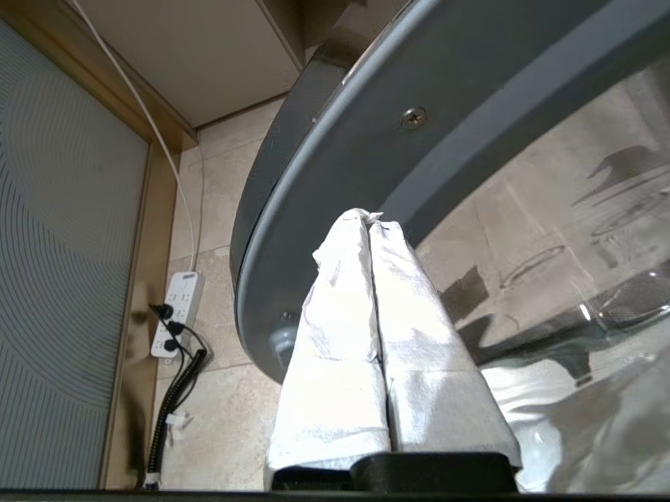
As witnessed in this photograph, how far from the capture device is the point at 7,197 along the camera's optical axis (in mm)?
1039

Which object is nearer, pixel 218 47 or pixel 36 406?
pixel 36 406

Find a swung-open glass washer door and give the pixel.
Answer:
[506,139]

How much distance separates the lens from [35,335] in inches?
39.86

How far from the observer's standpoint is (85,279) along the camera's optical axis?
1.159 meters

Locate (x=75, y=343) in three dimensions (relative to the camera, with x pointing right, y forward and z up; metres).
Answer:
(-0.638, 1.088, -0.227)

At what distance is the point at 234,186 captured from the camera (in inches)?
57.47

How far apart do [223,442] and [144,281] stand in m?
0.532

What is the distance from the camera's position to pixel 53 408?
100.5 cm

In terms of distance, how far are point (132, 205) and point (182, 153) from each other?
1.174 ft

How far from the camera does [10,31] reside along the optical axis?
1169 millimetres

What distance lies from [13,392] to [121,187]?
648 mm

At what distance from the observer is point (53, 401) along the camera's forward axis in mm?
1008

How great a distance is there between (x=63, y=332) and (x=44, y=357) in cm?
7.2

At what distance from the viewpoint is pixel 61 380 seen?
3.398 feet

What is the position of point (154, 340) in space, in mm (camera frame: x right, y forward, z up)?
(-512, 1262, -254)
